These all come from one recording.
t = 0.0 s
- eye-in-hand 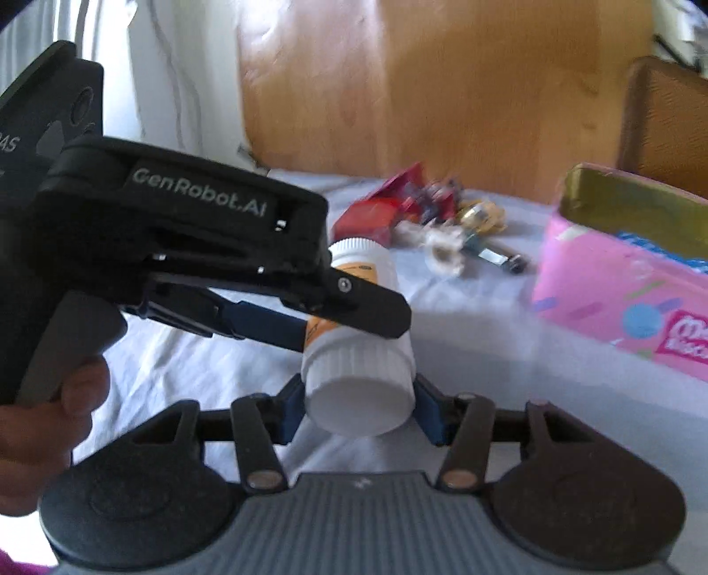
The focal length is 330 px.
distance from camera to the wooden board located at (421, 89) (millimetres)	414
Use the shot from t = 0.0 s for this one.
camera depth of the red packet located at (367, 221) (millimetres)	311
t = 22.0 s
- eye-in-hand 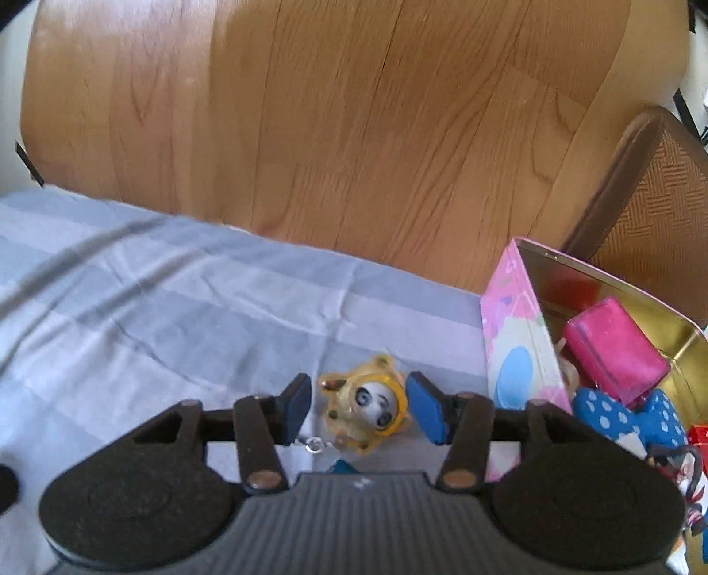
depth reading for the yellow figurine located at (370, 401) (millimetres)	139
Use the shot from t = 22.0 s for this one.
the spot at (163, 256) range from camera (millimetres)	230
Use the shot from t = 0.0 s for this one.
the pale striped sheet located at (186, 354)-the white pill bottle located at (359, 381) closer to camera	white pill bottle
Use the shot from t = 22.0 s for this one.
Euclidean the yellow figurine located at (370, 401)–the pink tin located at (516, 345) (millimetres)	96
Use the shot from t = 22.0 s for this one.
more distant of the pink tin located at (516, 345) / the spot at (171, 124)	spot at (171, 124)
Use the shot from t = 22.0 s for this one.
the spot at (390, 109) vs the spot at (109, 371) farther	spot at (390, 109)
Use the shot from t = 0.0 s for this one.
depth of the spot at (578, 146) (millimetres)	357
